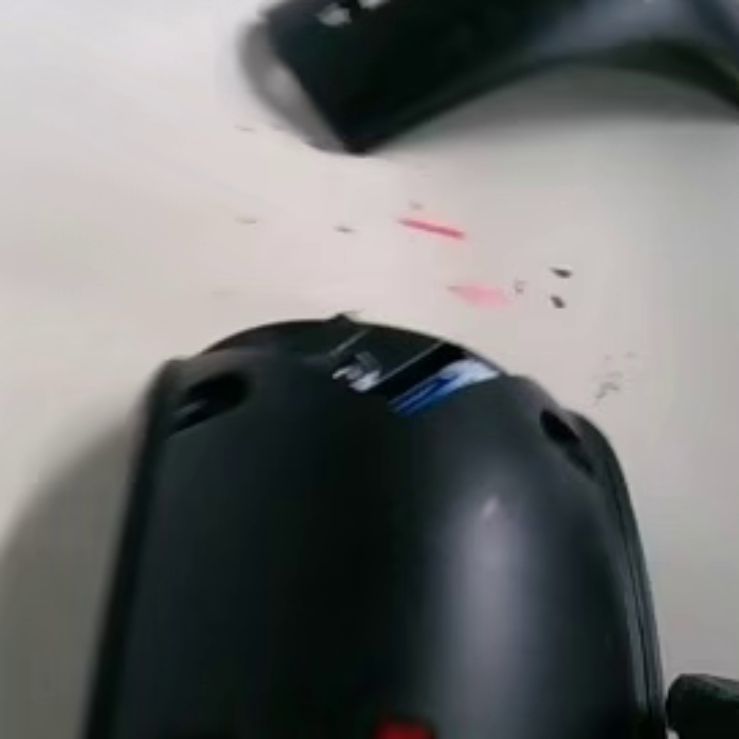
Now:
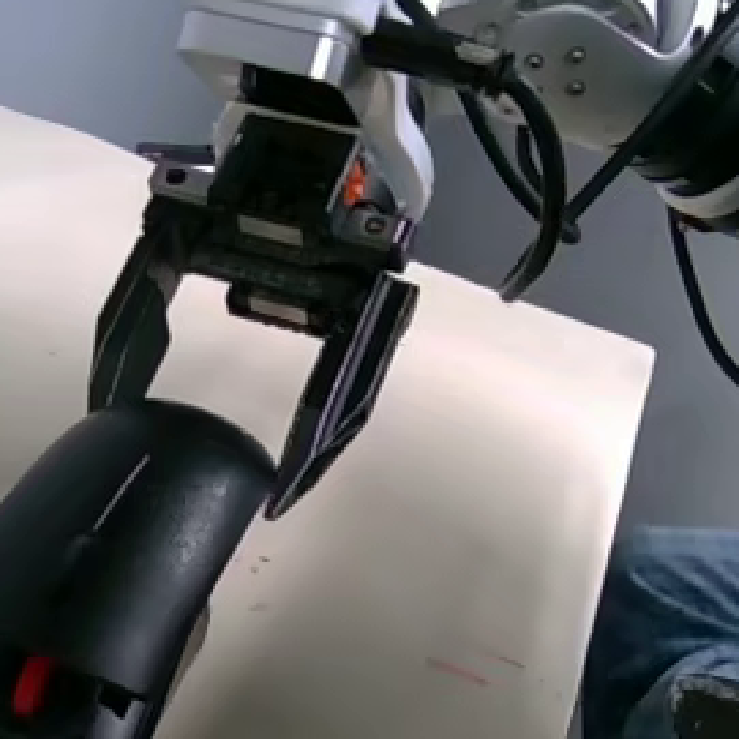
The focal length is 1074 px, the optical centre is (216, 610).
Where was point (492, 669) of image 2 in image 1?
out of view
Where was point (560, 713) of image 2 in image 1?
out of view
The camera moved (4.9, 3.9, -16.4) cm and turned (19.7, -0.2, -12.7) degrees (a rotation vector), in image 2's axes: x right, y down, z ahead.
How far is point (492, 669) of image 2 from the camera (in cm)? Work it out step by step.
Match in image 1: out of view, so can't triangulate
Estimated depth ≈ 34.3 cm
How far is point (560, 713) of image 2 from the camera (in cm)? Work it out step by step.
Match in image 1: out of view, so can't triangulate
Estimated depth ≈ 33.2 cm
